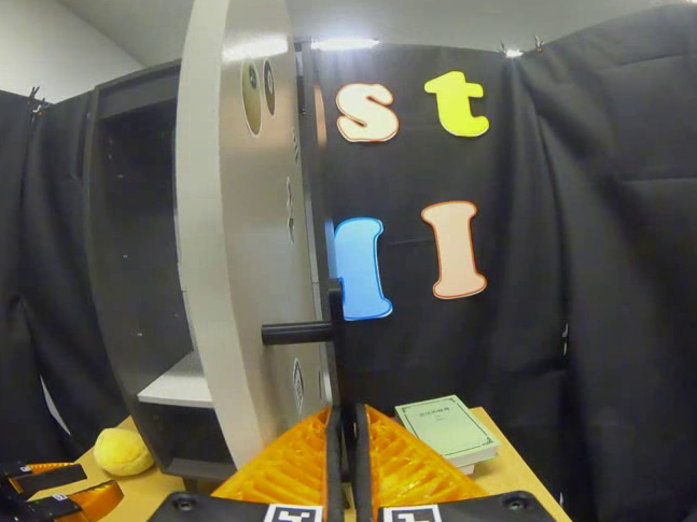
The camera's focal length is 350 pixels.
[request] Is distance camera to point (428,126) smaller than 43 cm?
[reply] no
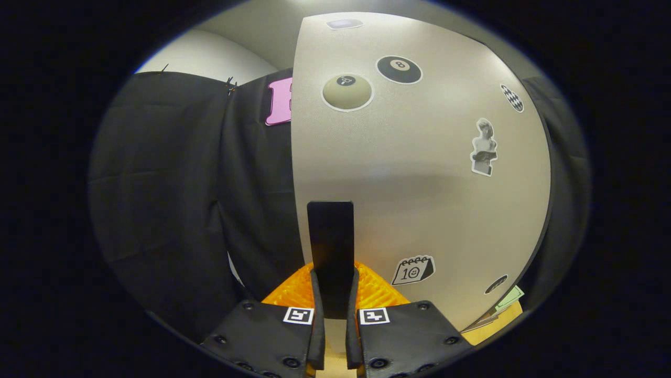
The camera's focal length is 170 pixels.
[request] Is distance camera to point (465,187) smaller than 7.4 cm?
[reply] no
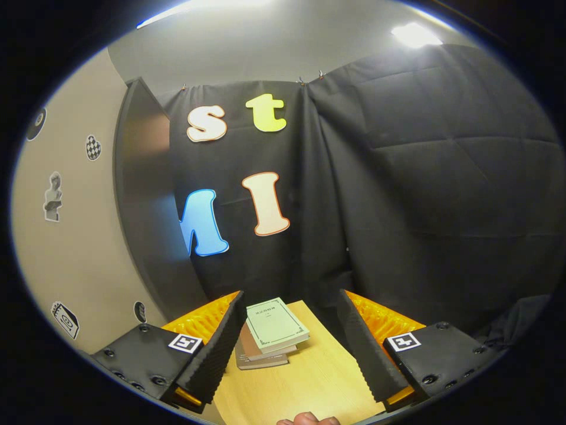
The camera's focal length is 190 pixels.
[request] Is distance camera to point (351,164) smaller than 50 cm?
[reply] no
